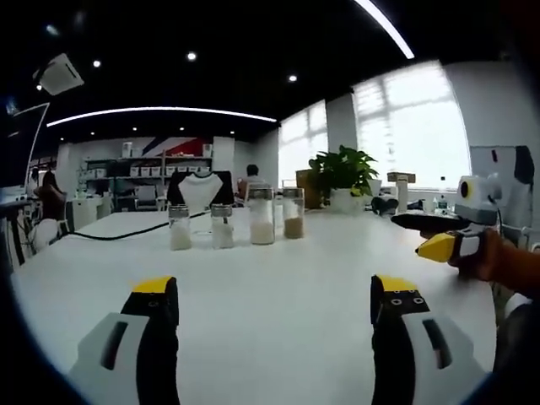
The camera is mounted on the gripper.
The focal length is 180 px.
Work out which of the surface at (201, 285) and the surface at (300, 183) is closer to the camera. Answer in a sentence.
Between the surface at (201, 285) and the surface at (300, 183), the one more in the foreground is the surface at (201, 285).
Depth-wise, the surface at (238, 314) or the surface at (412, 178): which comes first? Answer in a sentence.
Measured from the camera, the closer of the surface at (238, 314) and the surface at (412, 178) is the surface at (238, 314).
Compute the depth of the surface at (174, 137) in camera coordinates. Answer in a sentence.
Relative to the camera, the surface at (174, 137) sits at a depth of 4473 millimeters.
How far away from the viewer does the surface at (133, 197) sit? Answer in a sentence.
Relative to the camera, the surface at (133, 197) sits at a depth of 3526 millimeters.
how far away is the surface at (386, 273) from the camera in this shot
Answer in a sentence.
From the lens, the surface at (386, 273) is about 210 millimeters away.
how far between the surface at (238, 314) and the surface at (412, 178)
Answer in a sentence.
A string stretched from the surface at (238, 314) to the surface at (412, 178) would measure 1864 millimeters.
